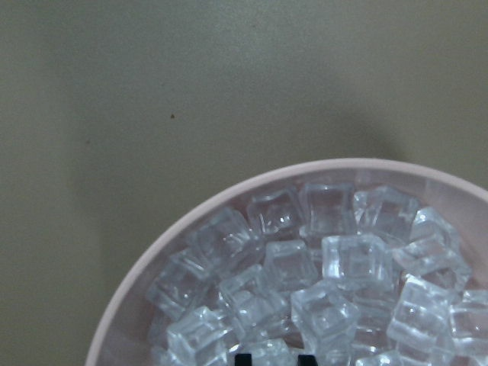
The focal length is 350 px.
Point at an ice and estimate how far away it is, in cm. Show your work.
Pixel: (275, 215)
Opposite edges: (250, 222), (300, 210)
Span in the image = sqrt((300 - 250)^2 + (222 - 210)^2) = 51 px
Actual span: about 2.6 cm
Depth = focal length * actual span / span in the image = 350 * 2.6 / 51 = 17.8 cm
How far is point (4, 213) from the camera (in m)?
0.220
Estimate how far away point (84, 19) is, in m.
0.214
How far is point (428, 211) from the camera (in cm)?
17.6
